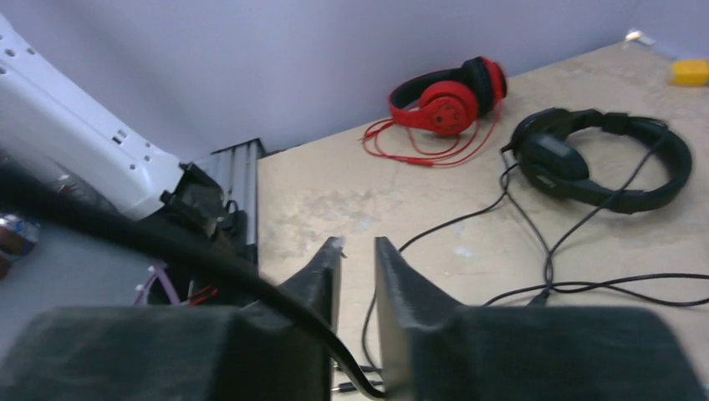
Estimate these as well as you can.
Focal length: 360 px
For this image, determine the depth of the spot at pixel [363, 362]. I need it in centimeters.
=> 35.9 centimeters
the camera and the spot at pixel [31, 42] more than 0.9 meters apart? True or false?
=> false
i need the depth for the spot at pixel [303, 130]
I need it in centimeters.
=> 69.8 centimeters
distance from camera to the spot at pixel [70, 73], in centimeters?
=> 55.4 centimeters
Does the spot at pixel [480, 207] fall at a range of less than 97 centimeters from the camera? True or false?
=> true
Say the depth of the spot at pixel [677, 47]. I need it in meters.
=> 0.597 meters
